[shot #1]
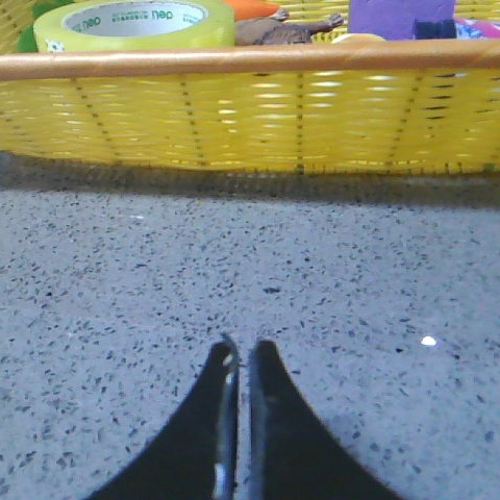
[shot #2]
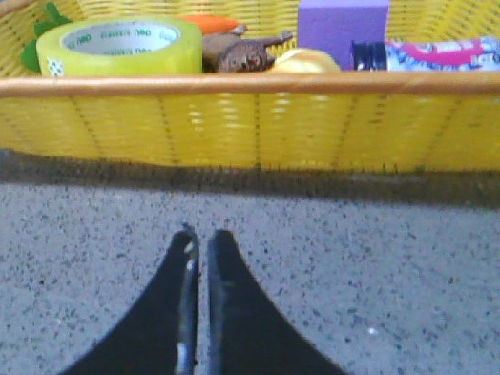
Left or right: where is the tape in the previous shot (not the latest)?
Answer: Left
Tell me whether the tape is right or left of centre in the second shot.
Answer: Left
